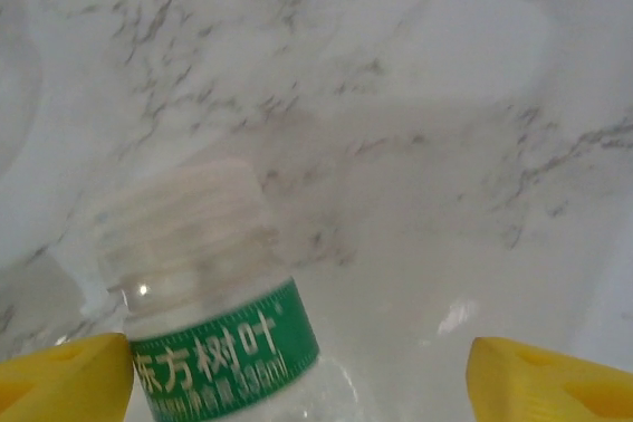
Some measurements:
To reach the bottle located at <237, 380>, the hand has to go left.
